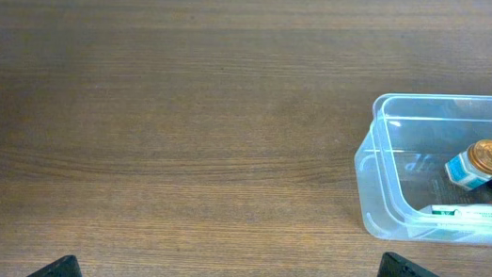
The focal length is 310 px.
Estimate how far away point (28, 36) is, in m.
0.496
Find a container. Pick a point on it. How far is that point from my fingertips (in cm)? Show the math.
Where the fingertips would meet: at (229, 271), depth ≈ 9.5 cm
Container: at (426, 127), depth ≈ 32.9 cm
Forward = object depth - fingertip depth = 32.9 - 9.5 = 23.4 cm
Right of the fingertips ≈ 21.2 cm
Down from the fingertips ≈ -7.2 cm
Total distance = √(forward² + right² + down²) = √(23.4² + 21.2² + (-7.2)²) = 32.4 cm
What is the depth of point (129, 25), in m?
0.506
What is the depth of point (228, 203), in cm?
35.8
